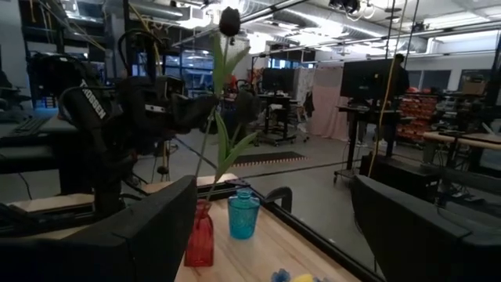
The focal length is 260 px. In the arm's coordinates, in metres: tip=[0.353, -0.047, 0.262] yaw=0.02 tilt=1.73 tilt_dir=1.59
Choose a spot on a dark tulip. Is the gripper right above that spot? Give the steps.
Dark tulip: pixel (228, 22)
Going straight down, the gripper lands: below the image
Gap right in the image: about -0.056 m
Gap up in the image: about 0.341 m
Image right, in the arm's axes = (cos(yaw), sin(yaw)) = (cos(0.02), sin(0.02)) = (1.000, 0.020)
Image up, in the arm's axes = (-sin(yaw), cos(yaw)) = (-0.020, 1.000)
Move = gap right * image right + gap up * image up = -0.056 * (1.000, 0.020) + 0.341 * (-0.020, 1.000) = (-0.063, 0.340) m
Target = tip + move = (0.353, -0.047) + (-0.063, 0.340) = (0.290, 0.293) m
Distance to move = sqrt((-0.063)^2 + 0.340^2) = 0.346 m
Lined up (within 0.02 m)? 0.346 >= 0.02, so no
